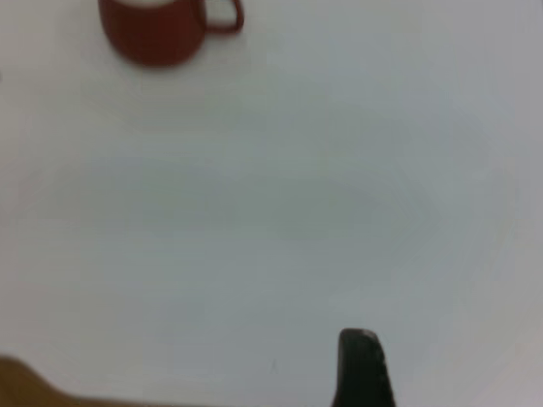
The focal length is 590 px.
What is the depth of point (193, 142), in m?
0.505
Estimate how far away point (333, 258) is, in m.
0.468
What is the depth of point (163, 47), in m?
0.504
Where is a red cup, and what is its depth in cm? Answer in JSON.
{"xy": [153, 12], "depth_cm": 46.8}
